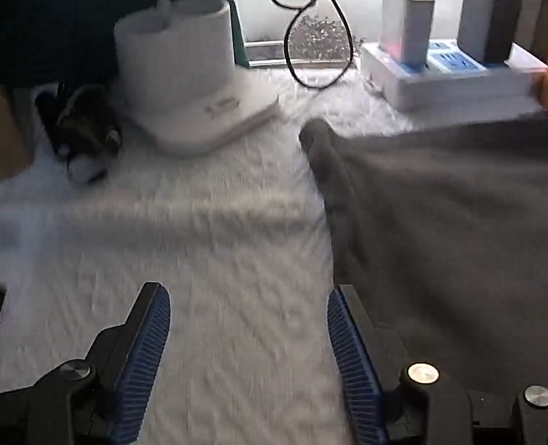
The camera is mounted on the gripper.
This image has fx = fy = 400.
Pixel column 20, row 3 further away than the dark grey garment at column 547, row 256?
yes

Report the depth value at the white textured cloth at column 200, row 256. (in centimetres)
20.2 centimetres

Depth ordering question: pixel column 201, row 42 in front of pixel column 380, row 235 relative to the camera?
no

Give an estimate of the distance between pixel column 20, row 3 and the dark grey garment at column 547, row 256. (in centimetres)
38.4 centimetres

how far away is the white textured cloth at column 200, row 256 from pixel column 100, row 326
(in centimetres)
6.1 centimetres

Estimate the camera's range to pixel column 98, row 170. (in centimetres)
23.6 centimetres

